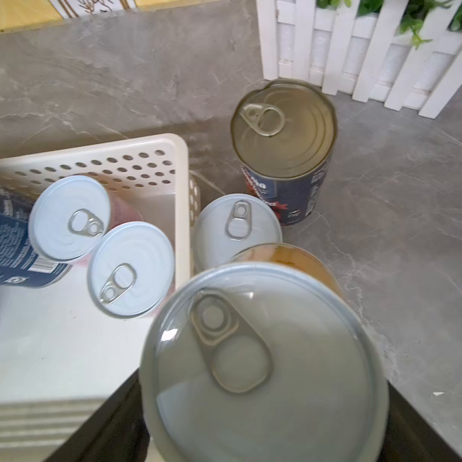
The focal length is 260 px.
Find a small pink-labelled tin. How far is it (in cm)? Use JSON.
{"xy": [76, 210], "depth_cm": 23.1}
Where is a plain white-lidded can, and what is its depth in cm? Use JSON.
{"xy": [133, 260], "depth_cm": 21.4}
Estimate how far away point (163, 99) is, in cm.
32.9
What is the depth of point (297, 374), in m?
0.078
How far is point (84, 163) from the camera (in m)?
0.238
